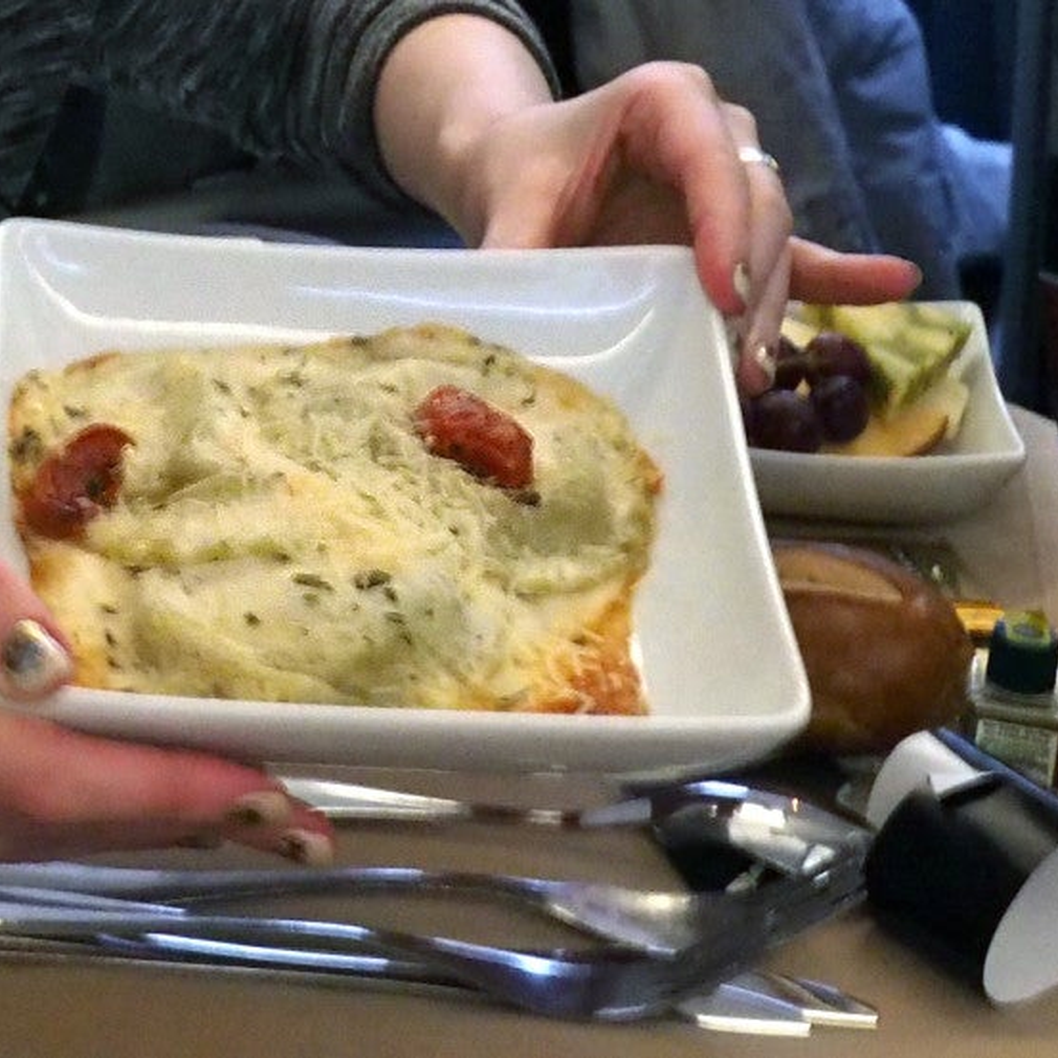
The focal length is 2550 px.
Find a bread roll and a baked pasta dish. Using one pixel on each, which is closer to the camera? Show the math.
Bread roll: at (871, 647), depth ≈ 56.7 cm
Baked pasta dish: at (335, 527), depth ≈ 50.6 cm
Comparison: 50.6 < 56.7
Closer to the camera: baked pasta dish
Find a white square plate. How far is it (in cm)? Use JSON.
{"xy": [500, 301], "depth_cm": 57.9}
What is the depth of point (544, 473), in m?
0.532
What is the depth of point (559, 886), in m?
0.531
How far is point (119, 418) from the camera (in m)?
0.537
